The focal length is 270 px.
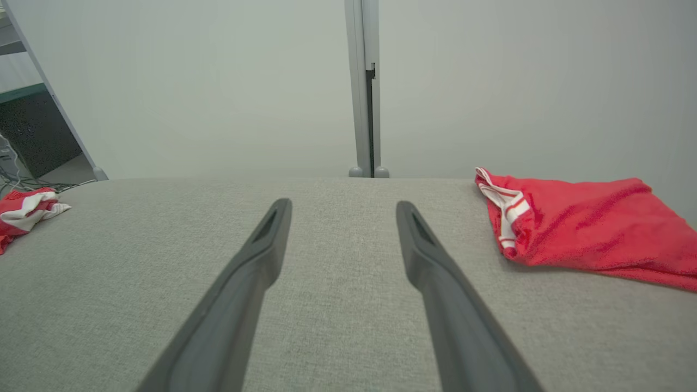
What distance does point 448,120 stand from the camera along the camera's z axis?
62.2 cm

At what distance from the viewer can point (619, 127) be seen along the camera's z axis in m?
0.552

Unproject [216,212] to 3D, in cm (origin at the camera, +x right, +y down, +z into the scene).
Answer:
(-18.1, 2.7, 36.9)

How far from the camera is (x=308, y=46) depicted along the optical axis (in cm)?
59.8

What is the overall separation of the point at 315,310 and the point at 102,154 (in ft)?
3.658

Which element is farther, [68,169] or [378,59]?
[68,169]

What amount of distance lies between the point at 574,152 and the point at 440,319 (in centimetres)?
74.1

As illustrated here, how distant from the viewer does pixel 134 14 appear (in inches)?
24.93

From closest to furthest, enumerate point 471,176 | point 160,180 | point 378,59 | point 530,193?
point 530,193 → point 160,180 → point 378,59 → point 471,176

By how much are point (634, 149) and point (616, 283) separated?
561mm

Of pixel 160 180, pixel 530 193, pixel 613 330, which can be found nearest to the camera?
pixel 613 330

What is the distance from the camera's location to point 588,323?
195 millimetres

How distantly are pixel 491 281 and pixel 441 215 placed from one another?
10.3 centimetres

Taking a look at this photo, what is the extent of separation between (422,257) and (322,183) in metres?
0.359

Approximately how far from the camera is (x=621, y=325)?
19.1 cm

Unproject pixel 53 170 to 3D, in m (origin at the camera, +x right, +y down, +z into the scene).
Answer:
(-1.920, -0.140, 1.651)

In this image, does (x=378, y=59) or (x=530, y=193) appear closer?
(x=530, y=193)

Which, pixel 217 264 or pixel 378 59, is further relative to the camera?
pixel 378 59

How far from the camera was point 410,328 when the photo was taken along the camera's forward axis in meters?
0.205

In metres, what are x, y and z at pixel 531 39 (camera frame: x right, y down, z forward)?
(0.362, -0.300, 0.508)

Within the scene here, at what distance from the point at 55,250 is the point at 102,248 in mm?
77

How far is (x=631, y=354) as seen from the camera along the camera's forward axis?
0.173m

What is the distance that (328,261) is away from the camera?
26.8 cm
